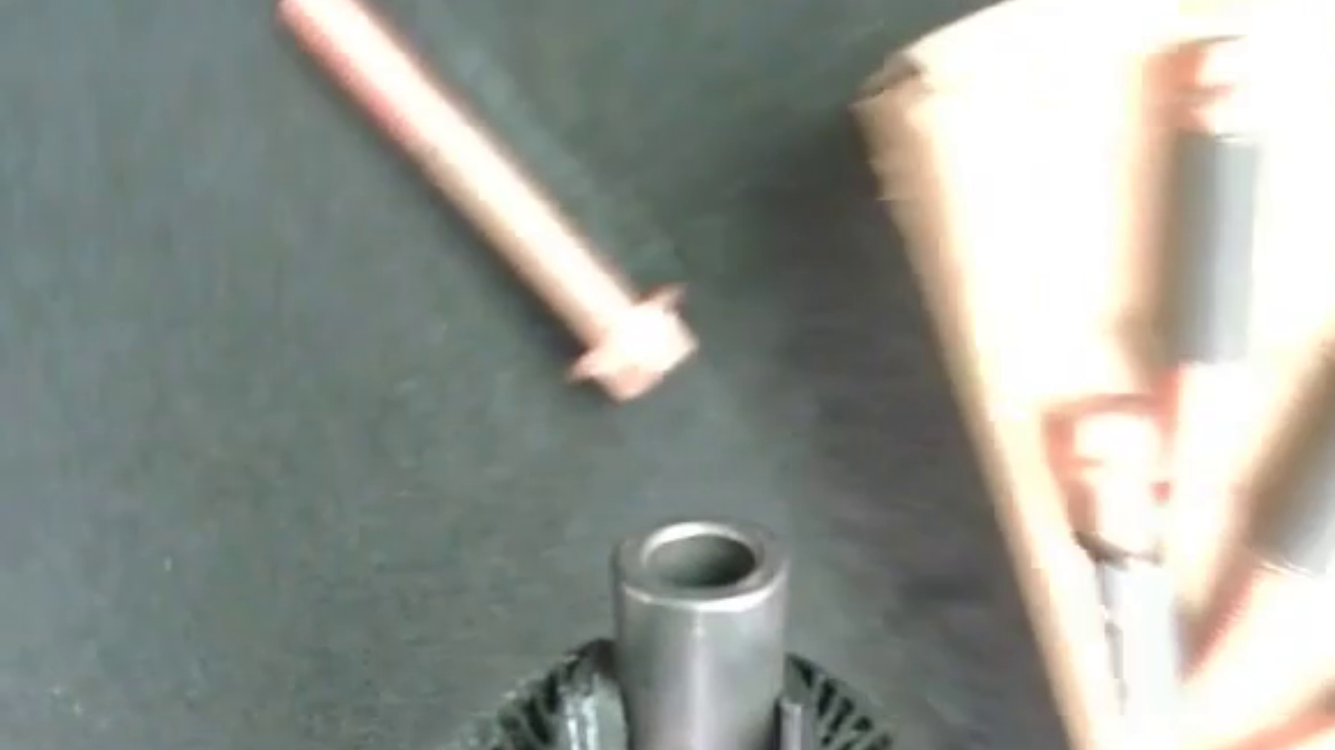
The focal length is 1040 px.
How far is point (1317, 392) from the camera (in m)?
0.171
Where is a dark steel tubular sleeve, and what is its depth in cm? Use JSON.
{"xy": [696, 672], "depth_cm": 11.8}
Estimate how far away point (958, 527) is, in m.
0.185
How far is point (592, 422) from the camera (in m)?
0.178
